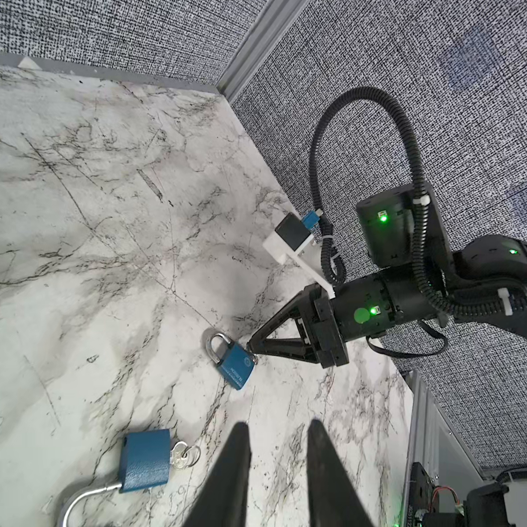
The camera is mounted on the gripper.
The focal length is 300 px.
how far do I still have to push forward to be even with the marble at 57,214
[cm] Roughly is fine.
approximately 21cm

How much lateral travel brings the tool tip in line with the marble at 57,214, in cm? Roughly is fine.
20cm left

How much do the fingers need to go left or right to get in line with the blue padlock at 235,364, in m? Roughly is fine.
0.04m left

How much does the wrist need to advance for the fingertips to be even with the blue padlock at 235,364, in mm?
approximately 187mm

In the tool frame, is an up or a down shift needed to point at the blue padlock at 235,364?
down

